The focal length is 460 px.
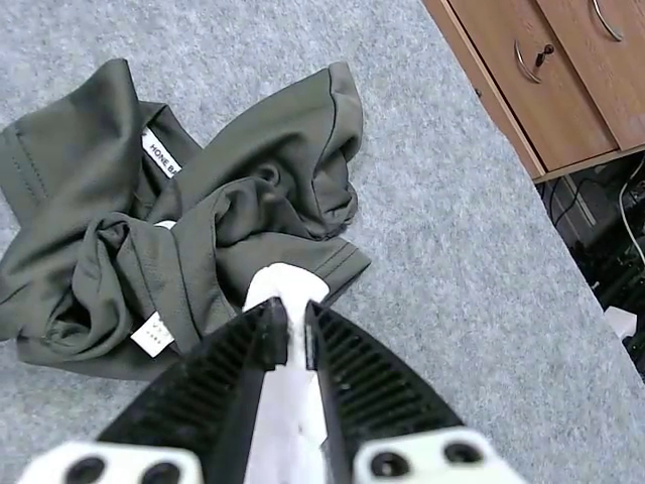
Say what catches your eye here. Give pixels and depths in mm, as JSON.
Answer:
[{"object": "olive shirt", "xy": [264, 130], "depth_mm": 232}]

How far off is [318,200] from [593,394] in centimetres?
26.1

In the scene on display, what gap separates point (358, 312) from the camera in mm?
286

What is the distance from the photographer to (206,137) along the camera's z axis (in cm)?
26.5

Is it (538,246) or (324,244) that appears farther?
(538,246)

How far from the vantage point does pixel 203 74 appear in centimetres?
27.0

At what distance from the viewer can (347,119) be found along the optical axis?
0.797ft

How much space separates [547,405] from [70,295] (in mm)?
313

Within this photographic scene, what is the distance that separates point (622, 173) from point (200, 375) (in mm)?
1449

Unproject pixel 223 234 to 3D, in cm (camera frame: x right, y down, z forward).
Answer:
(-4.3, -0.1, 22.4)

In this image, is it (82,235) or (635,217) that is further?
(635,217)

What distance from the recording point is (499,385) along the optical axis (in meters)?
0.313

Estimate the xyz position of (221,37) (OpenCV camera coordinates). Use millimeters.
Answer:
(-54, -119, 277)

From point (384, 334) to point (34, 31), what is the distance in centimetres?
26.1

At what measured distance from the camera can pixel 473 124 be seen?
1.093 ft

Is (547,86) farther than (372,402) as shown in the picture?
Yes

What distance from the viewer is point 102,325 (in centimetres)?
18.0

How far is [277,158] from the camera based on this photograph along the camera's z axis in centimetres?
24.0
